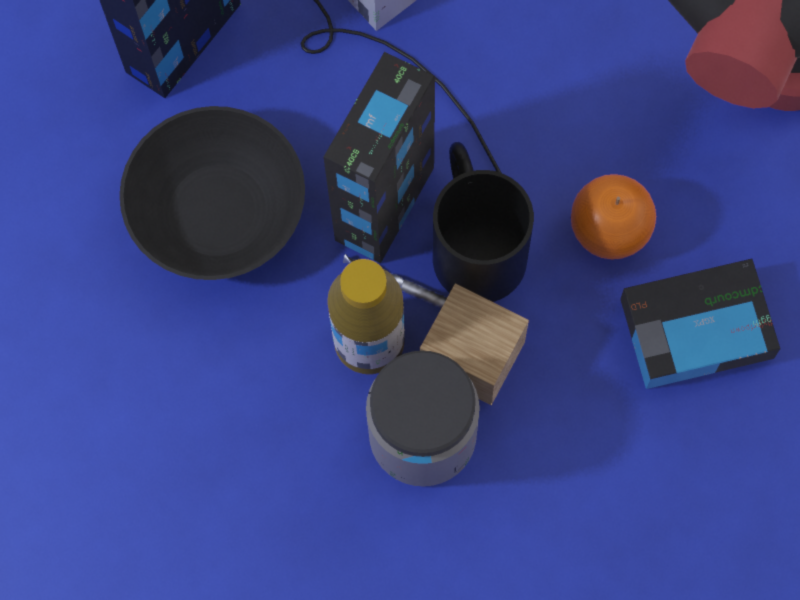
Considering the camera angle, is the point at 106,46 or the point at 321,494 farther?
the point at 106,46

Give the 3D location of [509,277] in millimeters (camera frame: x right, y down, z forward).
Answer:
(77, -16, 1332)

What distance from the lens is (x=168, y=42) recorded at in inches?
53.70

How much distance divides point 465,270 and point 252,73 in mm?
249

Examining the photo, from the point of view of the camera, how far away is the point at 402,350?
53.52 inches

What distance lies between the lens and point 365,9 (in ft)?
4.669

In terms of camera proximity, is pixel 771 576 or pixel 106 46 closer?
pixel 771 576

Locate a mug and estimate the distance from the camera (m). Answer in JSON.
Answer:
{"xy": [481, 230], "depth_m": 1.384}

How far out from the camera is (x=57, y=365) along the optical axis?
53.62 inches

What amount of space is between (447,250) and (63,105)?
334 mm

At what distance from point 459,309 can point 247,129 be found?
8.39 inches

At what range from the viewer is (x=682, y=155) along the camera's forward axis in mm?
1404

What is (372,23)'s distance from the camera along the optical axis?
1432 mm

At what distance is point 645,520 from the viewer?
1323 millimetres

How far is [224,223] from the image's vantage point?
1.389 meters

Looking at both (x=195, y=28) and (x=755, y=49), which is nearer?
(x=755, y=49)

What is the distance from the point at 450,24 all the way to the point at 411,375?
1.051 ft

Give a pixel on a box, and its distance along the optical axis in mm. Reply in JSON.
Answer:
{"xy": [381, 156], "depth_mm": 1228}

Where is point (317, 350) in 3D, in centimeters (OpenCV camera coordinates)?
(-5.9, 3.6, 136.3)
